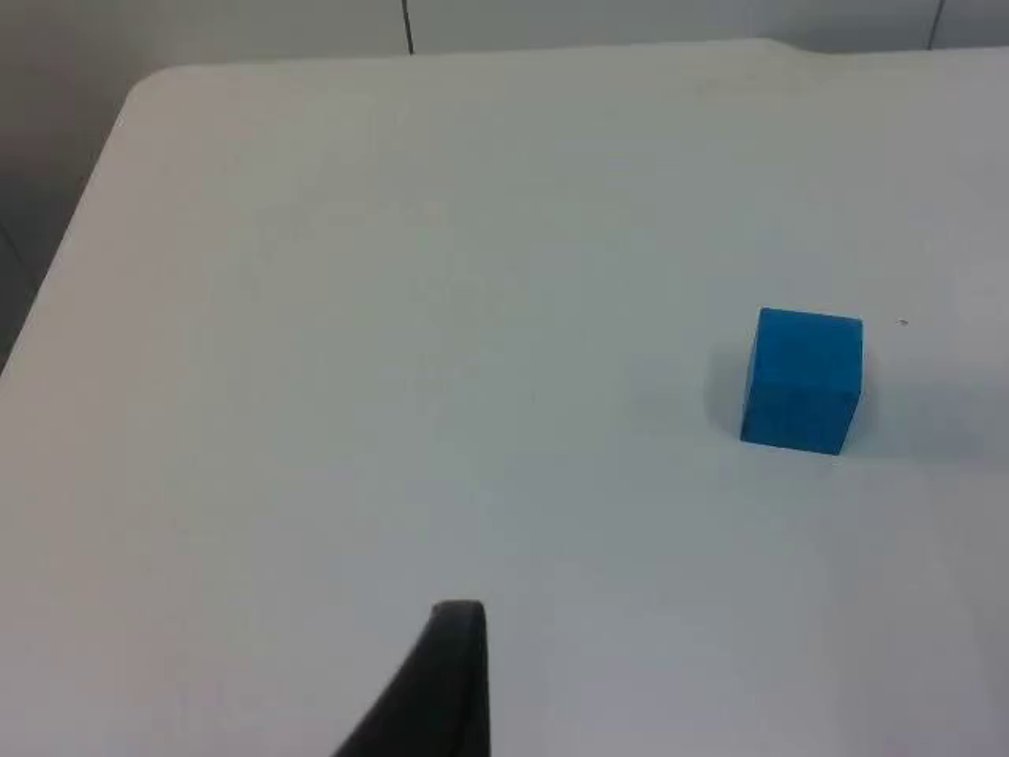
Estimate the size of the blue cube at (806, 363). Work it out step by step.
Real span ≈ 6.8 cm
Opposite edges: (795, 448), (814, 312)
Apparent span = √((814 − 795)² + (448 − 312)²) = 137 px
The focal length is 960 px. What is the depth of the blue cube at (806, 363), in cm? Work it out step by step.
Depth = focal length × real span / apparent span = 960 × 6.8 / 137 = 47.6 cm
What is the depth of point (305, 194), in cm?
64.8
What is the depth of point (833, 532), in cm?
45.7
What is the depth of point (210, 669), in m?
0.426
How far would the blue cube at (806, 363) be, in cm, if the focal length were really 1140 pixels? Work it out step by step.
Depth = focal length × real span / apparent span = 1140 × 6.8 / 137 = 56.6 cm
